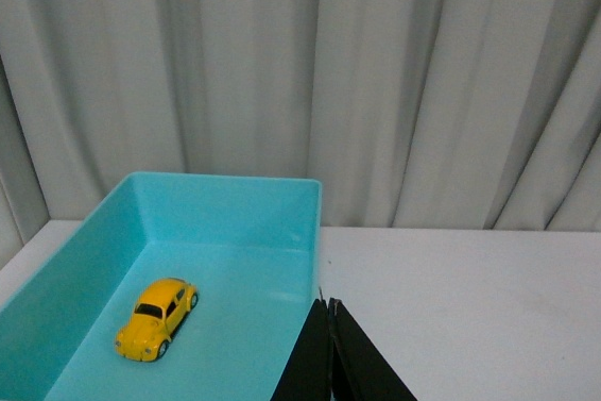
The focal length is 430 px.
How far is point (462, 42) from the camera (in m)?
0.45
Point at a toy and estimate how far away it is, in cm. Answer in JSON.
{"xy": [167, 301], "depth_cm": 41.1}
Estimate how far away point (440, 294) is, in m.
0.49
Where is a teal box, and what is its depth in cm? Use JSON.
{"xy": [39, 386], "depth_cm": 35.6}
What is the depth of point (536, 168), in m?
0.54
